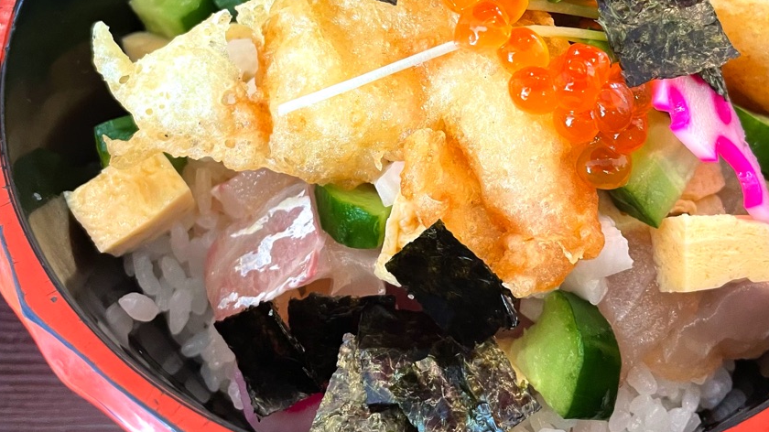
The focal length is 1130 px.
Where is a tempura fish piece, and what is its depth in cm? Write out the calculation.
Location: (516, 171)
Edges: (454, 55), (567, 274)
Size in the image = √((567 − 454)² + (274 − 55)²) = 246 px
Actual size ≈ 4.4 cm
Depth = focal length × actual size ÷ size in the image = 1130 × 4.4 ÷ 246 = 20.2 cm
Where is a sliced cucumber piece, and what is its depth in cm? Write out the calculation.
Location: (571, 357)
Edges: (547, 297), (594, 417)
Size in the image = √((594 − 547)² + (417 − 297)²) = 129 px
Actual size ≈ 2.3 cm
Depth = focal length × actual size ÷ size in the image = 1130 × 2.3 ÷ 129 = 20.1 cm
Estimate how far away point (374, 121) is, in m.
0.207
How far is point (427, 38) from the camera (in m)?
0.215
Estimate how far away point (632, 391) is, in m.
0.221
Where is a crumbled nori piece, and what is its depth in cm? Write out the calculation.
Location: (441, 385)
Edges: (361, 330), (508, 428)
Size in the image = √((508 − 361)² + (428 − 330)²) = 177 px
Actual size ≈ 3.0 cm
Depth = focal length × actual size ÷ size in the image = 1130 × 3.0 ÷ 177 = 19.2 cm
